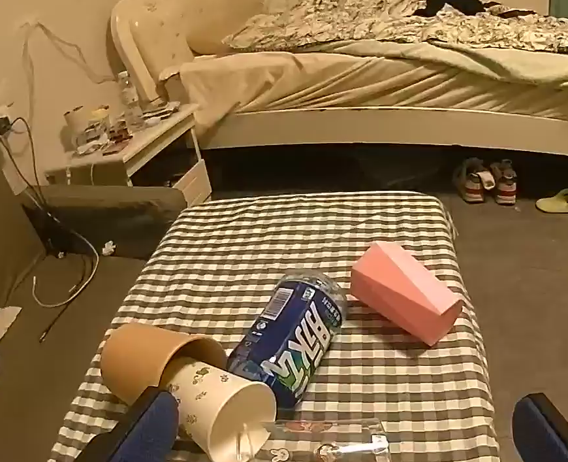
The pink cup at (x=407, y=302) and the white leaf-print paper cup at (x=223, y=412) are 18cm apart.
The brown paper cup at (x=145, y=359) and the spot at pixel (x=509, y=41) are 145cm apart.
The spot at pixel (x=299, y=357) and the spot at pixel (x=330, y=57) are 129cm apart.
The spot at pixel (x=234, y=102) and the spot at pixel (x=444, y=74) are 79cm apart.
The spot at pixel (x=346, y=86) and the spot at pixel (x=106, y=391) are 127cm apart.
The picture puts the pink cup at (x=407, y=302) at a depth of 33cm.
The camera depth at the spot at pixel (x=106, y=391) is 36cm.
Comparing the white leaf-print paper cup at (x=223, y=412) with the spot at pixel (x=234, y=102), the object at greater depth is the spot at pixel (x=234, y=102).
